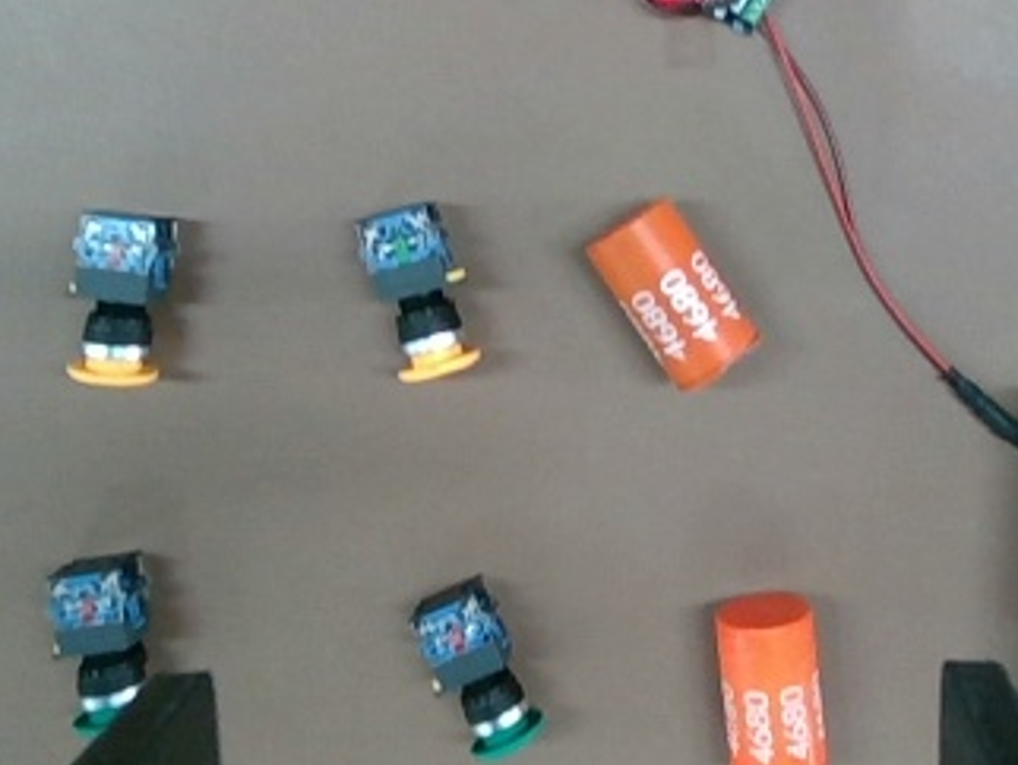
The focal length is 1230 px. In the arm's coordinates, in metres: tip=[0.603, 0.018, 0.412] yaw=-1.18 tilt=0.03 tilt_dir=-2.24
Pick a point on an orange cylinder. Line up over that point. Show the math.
Orange cylinder: pixel (659, 267)
Where the gripper would land: (628, 273)
Offset right in the image ≈ 0.014 m
Offset up in the image ≈ 0.003 m
Image right, in the arm's axes = (cos(yaw), sin(yaw)) = (cos(-1.18), sin(-1.18)) = (0.381, -0.925)
Image up, in the arm's axes = (-sin(yaw), cos(yaw)) = (0.925, 0.381)
Move = offset right × image right + offset up × image up = 0.014 × (0.381, -0.925) + 0.003 × (0.925, 0.381) = (0.008, -0.012) m
Goal = tip + move = (0.603, 0.018) + (0.008, -0.012) = (0.611, 0.006) m
Distance to move = √(0.008² + (-0.012)²) = 0.014 m
Lined up already (within 0.02 m)? 0.014 < 0.02, so yes
